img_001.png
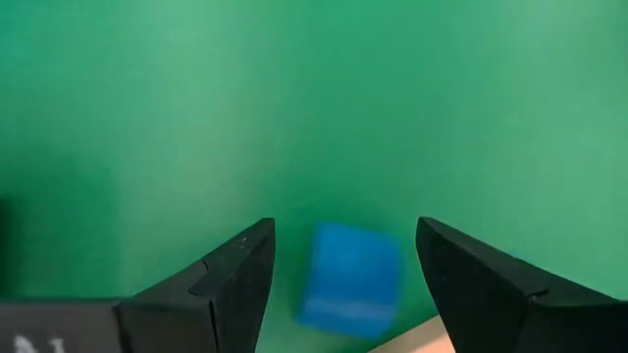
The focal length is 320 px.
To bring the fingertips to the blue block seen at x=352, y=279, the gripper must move 0.003 m right, 0.021 m down and 0.003 m forward.
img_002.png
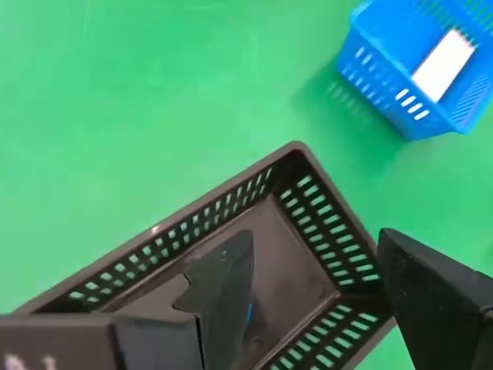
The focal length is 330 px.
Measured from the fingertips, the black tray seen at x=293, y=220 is 0.118 m away.
